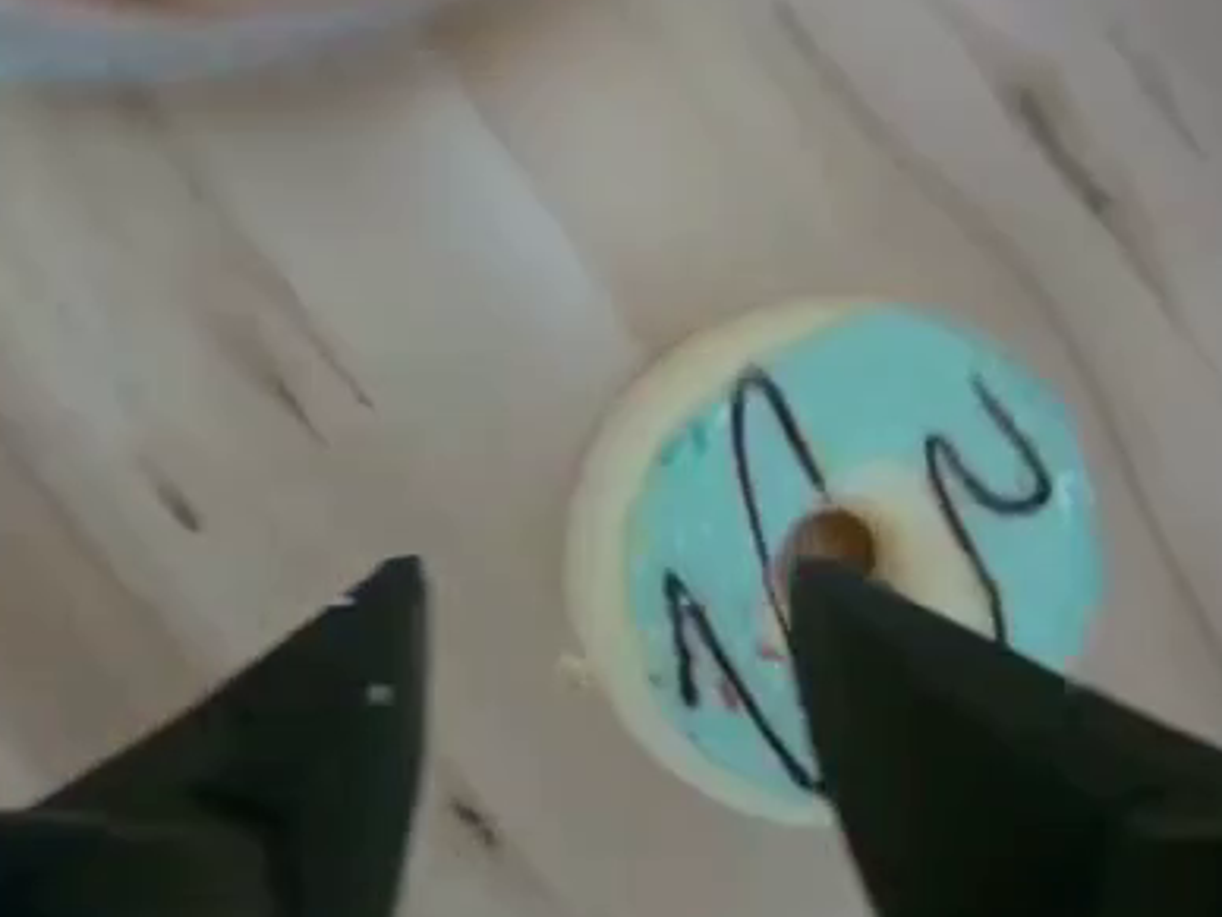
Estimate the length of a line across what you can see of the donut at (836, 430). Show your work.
Physical size ≈ 8.2 cm
Opposite edges: (599, 682), (1050, 393)
Apparent size = √((1050 − 599)² + (682 − 393)²) = 536 px
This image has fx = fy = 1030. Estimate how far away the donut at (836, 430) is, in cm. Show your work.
Distance = focal length × physical size / apparent size = 1030 × 8.2 / 536 = 15.8 cm
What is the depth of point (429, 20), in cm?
17.2
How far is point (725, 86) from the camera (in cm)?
17.5
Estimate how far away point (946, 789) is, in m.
0.076
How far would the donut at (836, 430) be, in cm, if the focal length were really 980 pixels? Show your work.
Distance = focal length × physical size / apparent size = 980 × 8.2 / 536 = 15.0 cm
